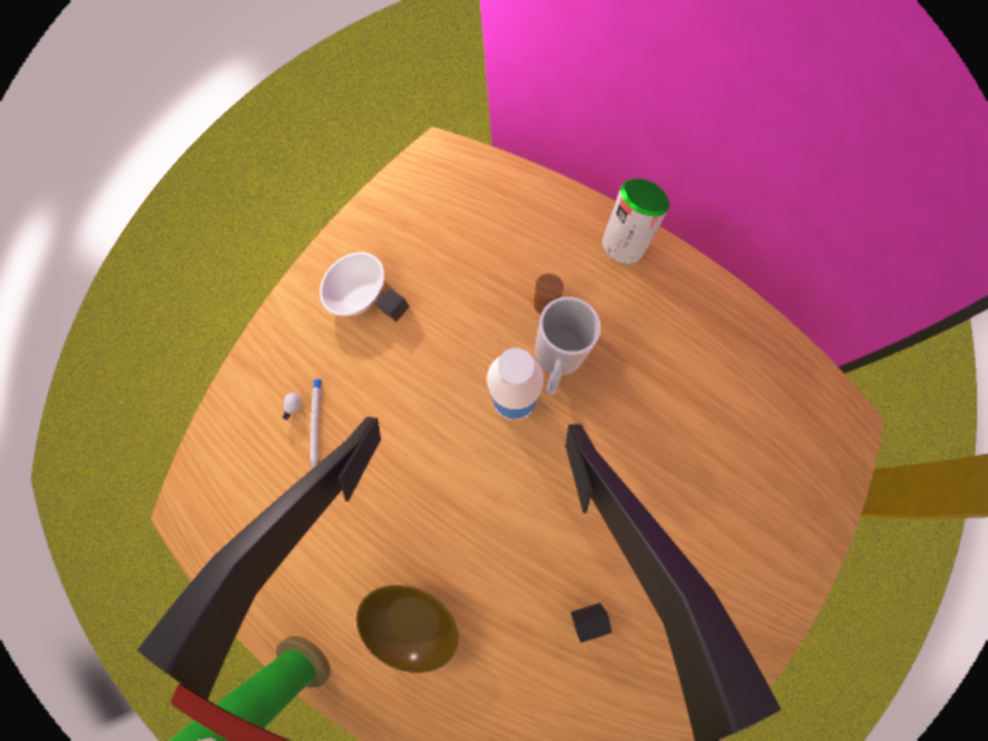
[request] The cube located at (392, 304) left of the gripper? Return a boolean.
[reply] true
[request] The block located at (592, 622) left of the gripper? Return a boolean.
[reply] false
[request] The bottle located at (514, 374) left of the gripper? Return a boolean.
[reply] false
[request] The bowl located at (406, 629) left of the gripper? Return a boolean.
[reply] true
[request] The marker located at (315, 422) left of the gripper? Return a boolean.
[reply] true
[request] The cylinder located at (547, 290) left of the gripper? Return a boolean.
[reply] false
